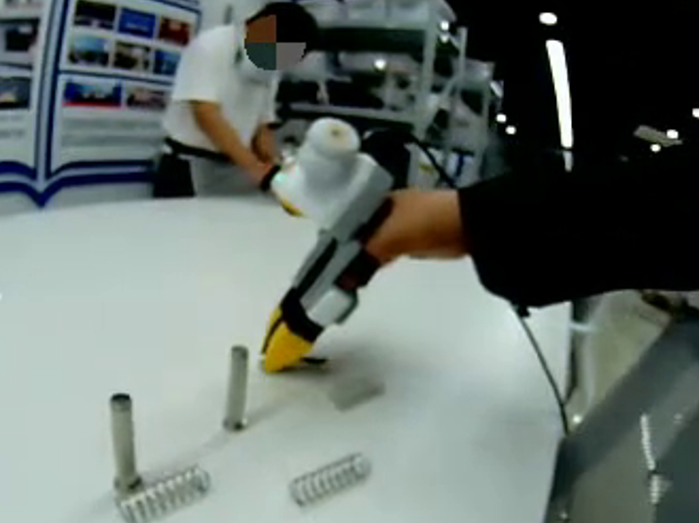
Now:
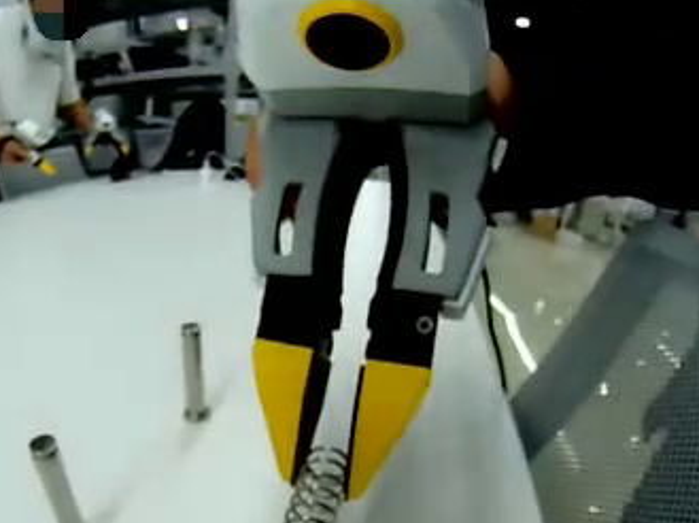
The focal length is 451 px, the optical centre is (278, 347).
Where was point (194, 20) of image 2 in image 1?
[391, 63]
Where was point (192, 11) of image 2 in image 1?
[390, 55]
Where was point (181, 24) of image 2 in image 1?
[379, 65]
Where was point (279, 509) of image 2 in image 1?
[367, 445]
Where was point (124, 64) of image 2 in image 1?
[321, 95]
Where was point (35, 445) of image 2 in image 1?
[234, 351]
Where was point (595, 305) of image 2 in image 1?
[636, 371]
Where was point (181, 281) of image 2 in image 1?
hidden
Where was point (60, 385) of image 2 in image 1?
[238, 342]
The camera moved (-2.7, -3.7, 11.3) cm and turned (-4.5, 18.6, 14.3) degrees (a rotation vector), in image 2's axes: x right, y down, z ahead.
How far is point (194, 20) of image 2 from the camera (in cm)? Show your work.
In image 1: (391, 63)
Lens distortion: too large to triangulate
Depth ≈ 231.5 cm
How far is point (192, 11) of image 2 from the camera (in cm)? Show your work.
In image 1: (390, 55)
Lens distortion: too large to triangulate
Depth ≈ 221.2 cm
